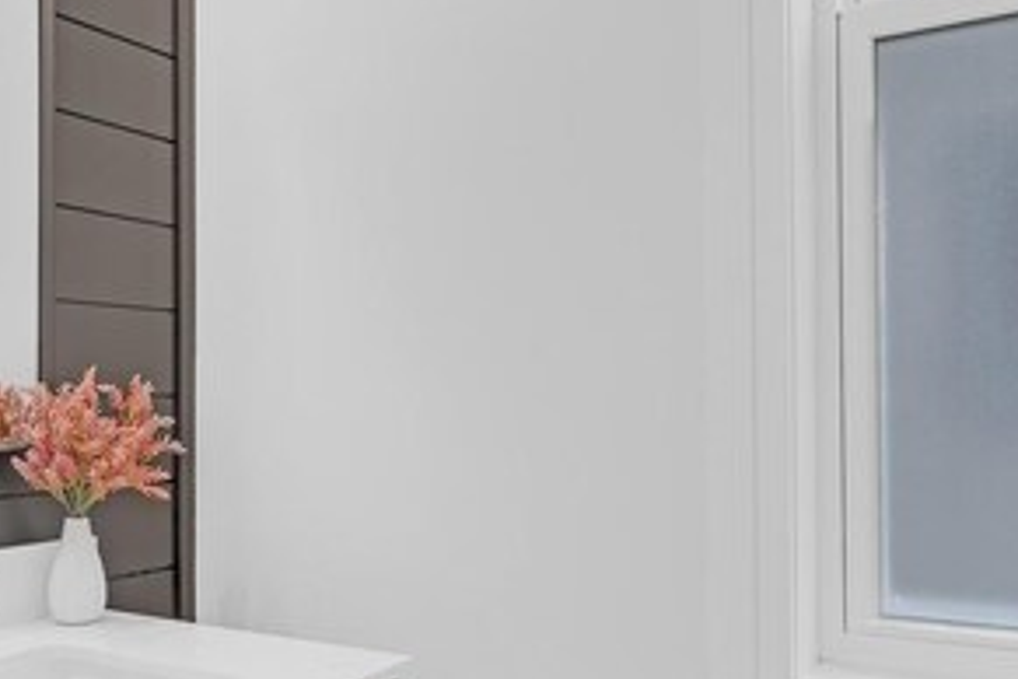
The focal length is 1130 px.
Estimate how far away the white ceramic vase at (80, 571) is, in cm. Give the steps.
Endpoints: (76, 516), (76, 625)
True size ≈ 13.8 cm
Apparent size = 625 - 516 = 109 px
Distance = focal length × true size / apparent size = 1130 × 13.8 / 109 = 143.1 cm
